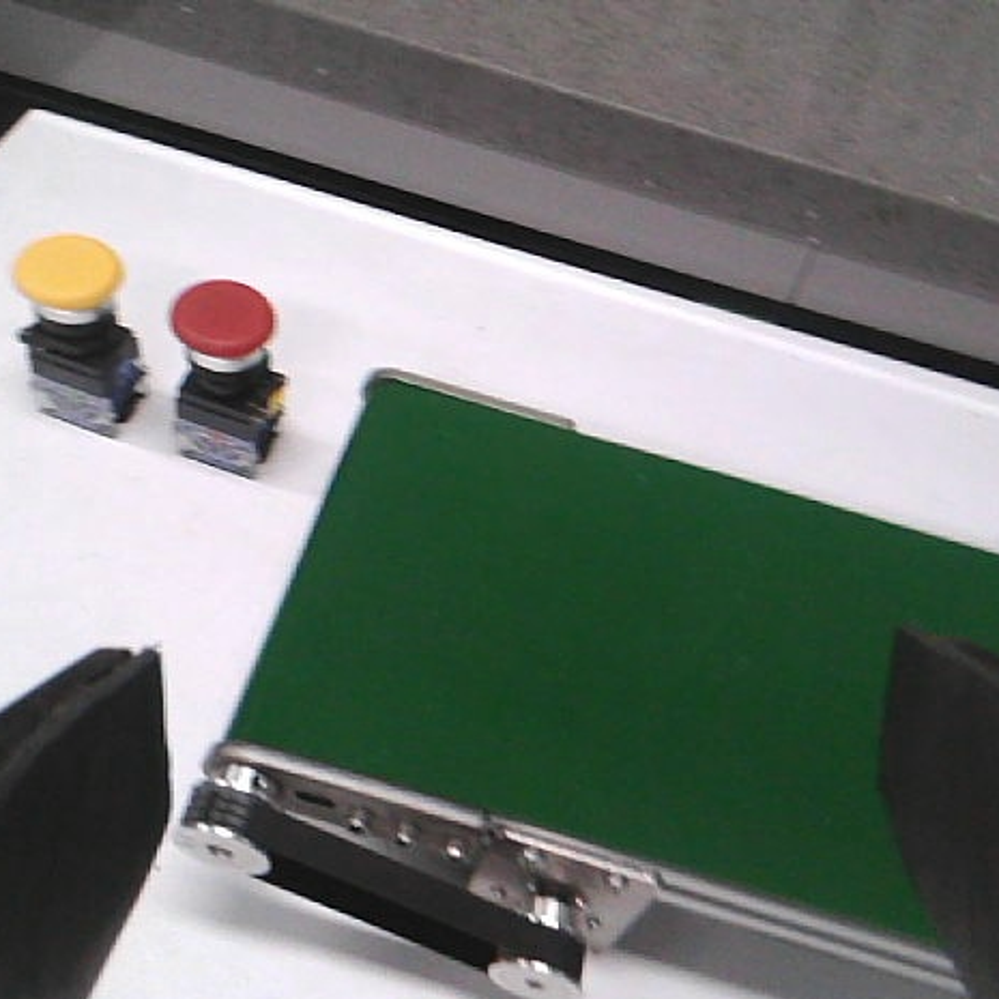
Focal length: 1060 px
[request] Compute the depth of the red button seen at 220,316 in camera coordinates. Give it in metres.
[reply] Close to 0.394 metres.
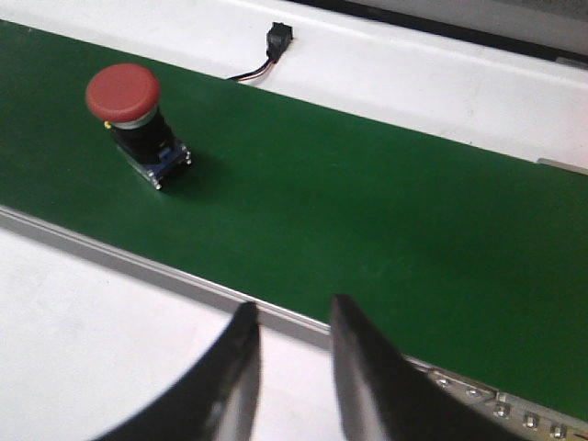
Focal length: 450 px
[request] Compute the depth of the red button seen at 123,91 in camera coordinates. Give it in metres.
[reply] Close to 0.232 metres.
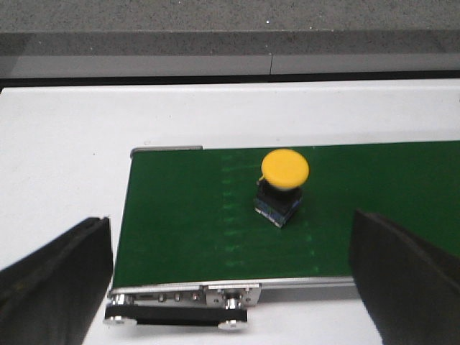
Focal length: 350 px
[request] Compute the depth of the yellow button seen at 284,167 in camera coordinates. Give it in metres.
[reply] Close to 0.300 metres.
